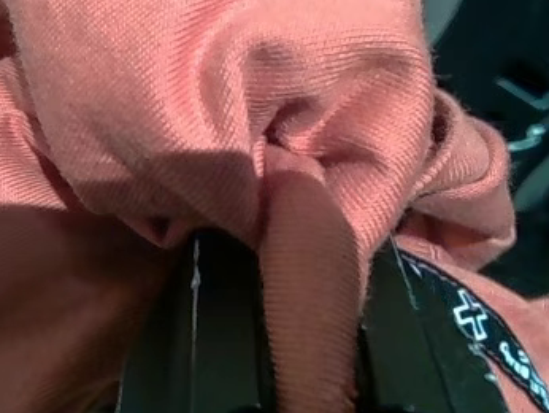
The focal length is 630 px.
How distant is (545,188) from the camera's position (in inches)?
14.79

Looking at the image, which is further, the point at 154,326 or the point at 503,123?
the point at 503,123

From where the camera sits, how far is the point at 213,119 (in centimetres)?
8.8

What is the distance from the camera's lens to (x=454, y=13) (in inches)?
11.19

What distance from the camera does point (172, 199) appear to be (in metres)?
0.094

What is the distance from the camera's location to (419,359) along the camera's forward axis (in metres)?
0.081

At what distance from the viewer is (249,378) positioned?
0.076 metres

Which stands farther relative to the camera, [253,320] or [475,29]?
[475,29]

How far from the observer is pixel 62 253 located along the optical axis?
0.104 meters

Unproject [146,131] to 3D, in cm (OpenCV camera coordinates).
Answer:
(-1.8, -1.1, 8.6)

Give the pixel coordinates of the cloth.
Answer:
[180, 7]

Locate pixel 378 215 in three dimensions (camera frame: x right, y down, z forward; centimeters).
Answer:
(1.5, 0.1, 9.4)

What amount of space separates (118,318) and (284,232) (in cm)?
3.8

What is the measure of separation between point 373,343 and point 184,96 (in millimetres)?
42

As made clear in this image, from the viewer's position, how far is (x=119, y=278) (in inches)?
4.26

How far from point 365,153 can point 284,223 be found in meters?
0.016
